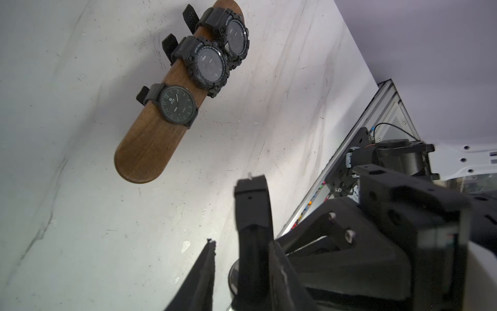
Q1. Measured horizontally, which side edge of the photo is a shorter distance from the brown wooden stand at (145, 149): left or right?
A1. left

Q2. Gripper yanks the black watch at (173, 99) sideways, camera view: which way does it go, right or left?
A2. right

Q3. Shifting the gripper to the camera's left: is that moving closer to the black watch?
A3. yes

